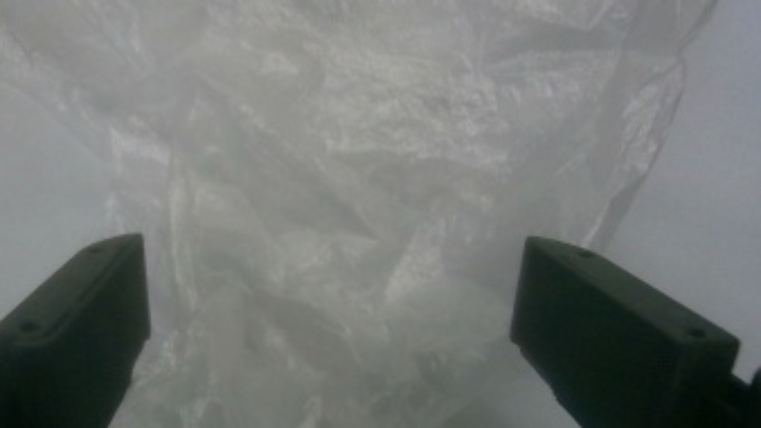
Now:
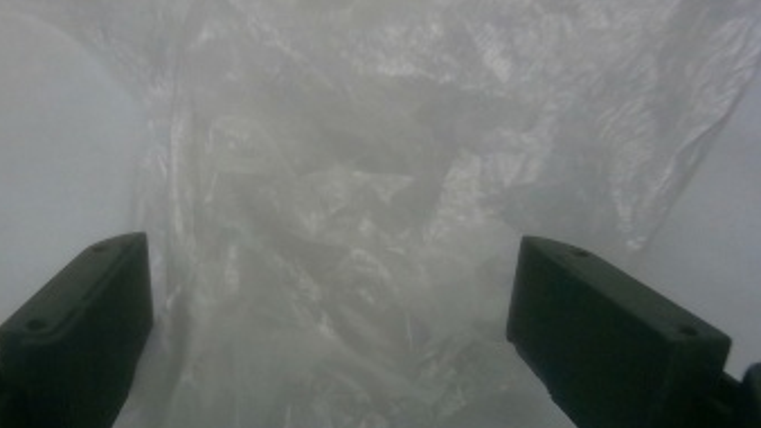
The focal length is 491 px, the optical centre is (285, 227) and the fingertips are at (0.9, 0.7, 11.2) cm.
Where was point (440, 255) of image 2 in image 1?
[402, 312]
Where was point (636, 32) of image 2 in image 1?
[577, 100]
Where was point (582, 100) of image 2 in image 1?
[530, 159]
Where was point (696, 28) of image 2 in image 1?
[628, 95]
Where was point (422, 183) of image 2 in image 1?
[385, 244]
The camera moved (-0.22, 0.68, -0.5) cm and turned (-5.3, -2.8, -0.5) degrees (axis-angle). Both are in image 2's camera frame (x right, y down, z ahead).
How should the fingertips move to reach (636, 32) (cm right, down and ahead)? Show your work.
In image 1: (577, 100)
Lens distortion: small
Without the rotation = (577, 100) rotated by (5.3, 2.8, 0.5) degrees = (621, 48)
Shift in y = 48 - 32 = 16 px
Pixels from centre = 48 - 227 = -179 px
Depth = (focal length * move down - pixels from centre * move ahead) / shift = (491 * 0.68 - (-179) * (-0.5)) / 16 = (333.88 - 89.5) / 16 = 244.38 / 16 = 15.3 cm
Right of the camera = (x - centre x) * depth / focal length = (636 - 285) * 15.3 / 491 = 10.9 cm
Down from the camera = (y - centre y) * depth / focal length = (32 - 227) * 15.3 / 491 = -6.1 cm
Offset = (right, down, depth) - fingertips = (10.9, -6.1, 15.3) - (0.9, 0.7, 11.2) = (10.0, -6.8, 4.1) cm
If I closed now, would that point be between the fingertips? no
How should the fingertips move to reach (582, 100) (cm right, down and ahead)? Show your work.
In image 1: (530, 159)
Lens distortion: too large to triangulate
Estimated depth ~ 14.1 cm
Right of the camera = (x - centre x) * depth / focal length = (582 - 285) * 14.1 / 491 = 8.5 cm
Down from the camera = (y - centre y) * depth / focal length = (100 - 227) * 14.1 / 491 = -3.6 cm
Offset = (right, down, depth) - fingertips = (8.5, -3.6, 14.1) - (0.9, 0.7, 11.2) = (7.6, -4.3, 2.9) cm
If I closed now, would that point be between the fingertips? no
